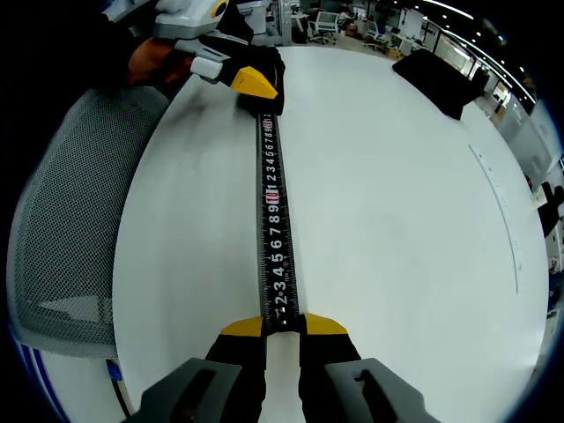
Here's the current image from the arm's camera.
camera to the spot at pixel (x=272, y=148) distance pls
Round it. 7 inches.
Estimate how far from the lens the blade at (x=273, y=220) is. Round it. 5 inches.
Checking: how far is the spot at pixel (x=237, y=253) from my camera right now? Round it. 6 inches.
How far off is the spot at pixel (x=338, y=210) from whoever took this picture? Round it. 6 inches.
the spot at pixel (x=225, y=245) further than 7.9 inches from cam No.
